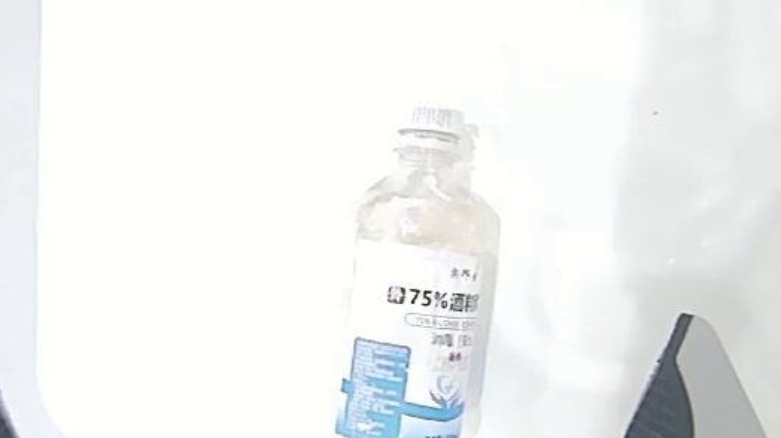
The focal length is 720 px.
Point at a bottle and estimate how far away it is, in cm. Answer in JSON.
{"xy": [424, 228], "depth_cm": 31.3}
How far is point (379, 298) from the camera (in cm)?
31.5
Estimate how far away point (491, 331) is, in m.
0.363
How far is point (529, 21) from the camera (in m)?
0.346
